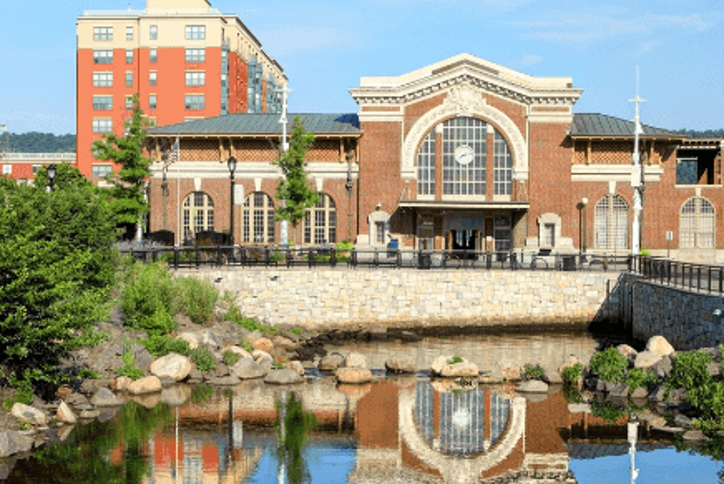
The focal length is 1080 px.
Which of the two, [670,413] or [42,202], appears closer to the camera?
[670,413]

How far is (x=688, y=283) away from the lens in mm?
40876

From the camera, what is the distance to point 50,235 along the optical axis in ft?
117

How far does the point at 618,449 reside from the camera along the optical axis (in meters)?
25.2

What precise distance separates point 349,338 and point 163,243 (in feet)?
59.2

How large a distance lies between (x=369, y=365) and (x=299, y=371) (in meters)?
3.95

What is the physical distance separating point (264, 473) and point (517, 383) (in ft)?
45.9

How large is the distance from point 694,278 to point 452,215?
2462 cm

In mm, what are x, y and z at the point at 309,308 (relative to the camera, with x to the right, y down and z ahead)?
(-2413, 3066, 49657)

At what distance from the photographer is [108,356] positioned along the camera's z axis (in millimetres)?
32999

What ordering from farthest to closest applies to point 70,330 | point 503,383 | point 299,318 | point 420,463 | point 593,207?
point 593,207
point 299,318
point 503,383
point 70,330
point 420,463

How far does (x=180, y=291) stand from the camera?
134ft

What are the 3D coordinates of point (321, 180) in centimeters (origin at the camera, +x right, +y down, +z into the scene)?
(-250, -375, 6628)

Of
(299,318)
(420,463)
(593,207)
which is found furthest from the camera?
(593,207)

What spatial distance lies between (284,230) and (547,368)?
94.1 feet

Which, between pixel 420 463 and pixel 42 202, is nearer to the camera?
pixel 420 463

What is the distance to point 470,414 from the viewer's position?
1164 inches

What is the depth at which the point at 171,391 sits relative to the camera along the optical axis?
32100 millimetres

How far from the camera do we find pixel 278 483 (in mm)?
21816

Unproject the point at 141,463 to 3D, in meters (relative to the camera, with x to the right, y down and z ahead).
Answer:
(-4.71, 4.73, 22.94)

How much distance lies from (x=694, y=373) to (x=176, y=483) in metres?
15.0

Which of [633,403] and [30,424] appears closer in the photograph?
[30,424]

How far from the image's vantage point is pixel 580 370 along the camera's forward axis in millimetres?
34878
